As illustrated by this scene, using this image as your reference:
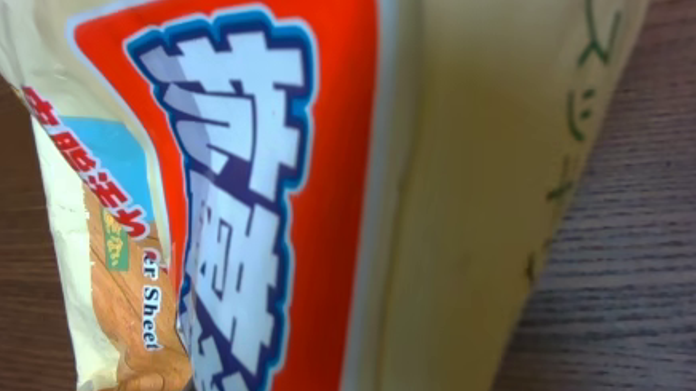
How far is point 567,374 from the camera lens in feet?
0.620

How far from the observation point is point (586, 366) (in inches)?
7.40

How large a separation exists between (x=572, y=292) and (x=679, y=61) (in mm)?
98

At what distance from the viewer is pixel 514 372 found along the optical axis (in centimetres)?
19.4

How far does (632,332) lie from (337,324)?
16.9 cm

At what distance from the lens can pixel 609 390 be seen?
184mm

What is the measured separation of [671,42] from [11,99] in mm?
385

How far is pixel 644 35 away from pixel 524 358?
0.440 feet

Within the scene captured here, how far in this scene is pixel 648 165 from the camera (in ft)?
0.656

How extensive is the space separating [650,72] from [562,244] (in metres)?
0.076

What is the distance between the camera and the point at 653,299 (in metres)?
0.188

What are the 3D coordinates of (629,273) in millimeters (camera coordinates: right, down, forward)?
(97, 27, 192)

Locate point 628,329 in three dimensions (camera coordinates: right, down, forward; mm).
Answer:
(94, 45, 188)

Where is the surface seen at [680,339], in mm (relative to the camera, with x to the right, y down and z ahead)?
(107, 46, 182)

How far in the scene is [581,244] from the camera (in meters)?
0.199

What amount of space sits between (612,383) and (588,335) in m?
0.016

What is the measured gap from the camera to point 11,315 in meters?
0.280

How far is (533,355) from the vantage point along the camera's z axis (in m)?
0.194
